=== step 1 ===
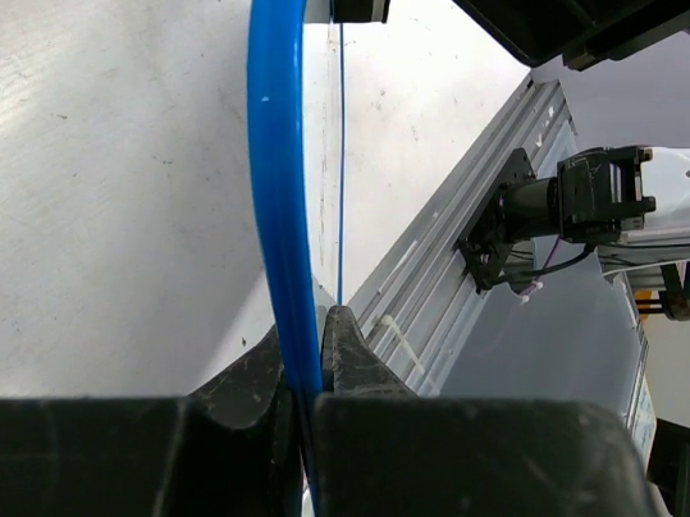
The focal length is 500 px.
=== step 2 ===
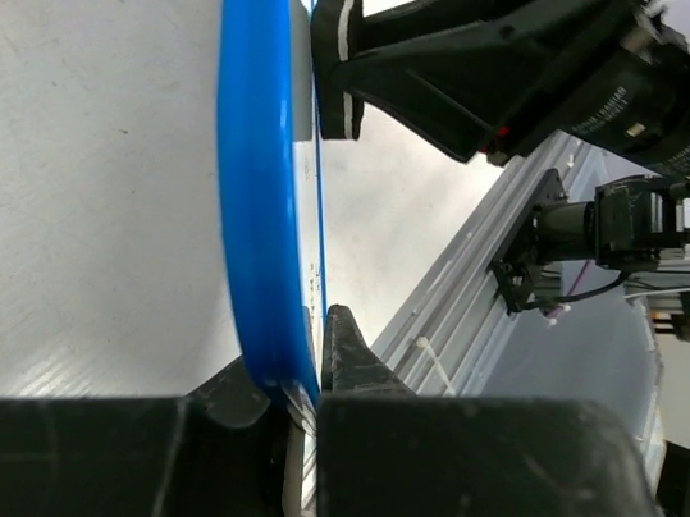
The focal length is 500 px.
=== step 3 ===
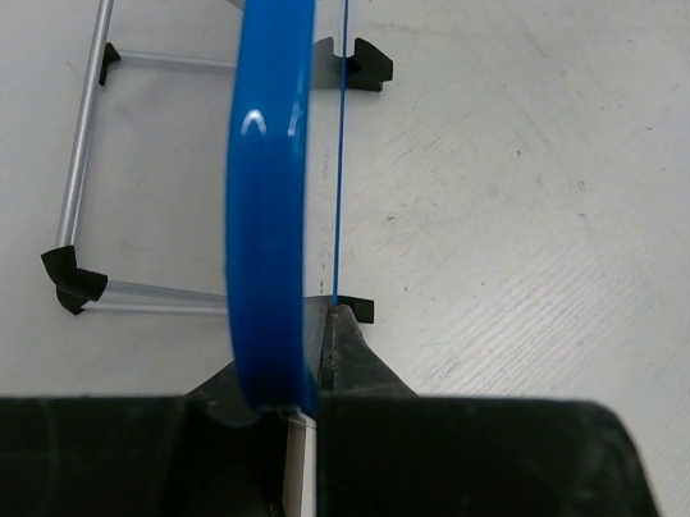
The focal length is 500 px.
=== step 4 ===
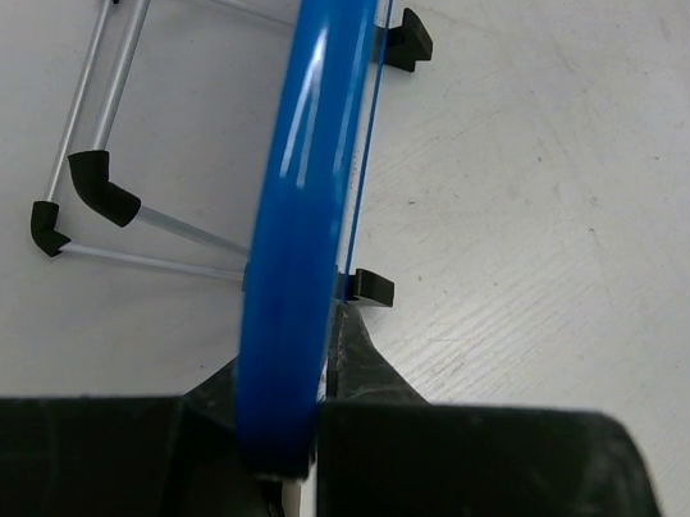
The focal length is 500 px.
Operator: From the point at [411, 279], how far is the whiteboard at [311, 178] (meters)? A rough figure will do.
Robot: 0.23
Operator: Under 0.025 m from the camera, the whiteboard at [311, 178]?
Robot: No.
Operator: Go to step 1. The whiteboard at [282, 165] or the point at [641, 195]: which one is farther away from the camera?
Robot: point at [641, 195]
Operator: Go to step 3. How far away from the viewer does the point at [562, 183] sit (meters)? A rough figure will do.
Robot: 0.32
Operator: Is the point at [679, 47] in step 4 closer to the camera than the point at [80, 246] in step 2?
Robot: No.
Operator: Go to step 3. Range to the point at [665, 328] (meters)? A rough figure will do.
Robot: 0.31
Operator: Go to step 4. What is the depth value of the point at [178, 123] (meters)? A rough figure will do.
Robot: 0.26
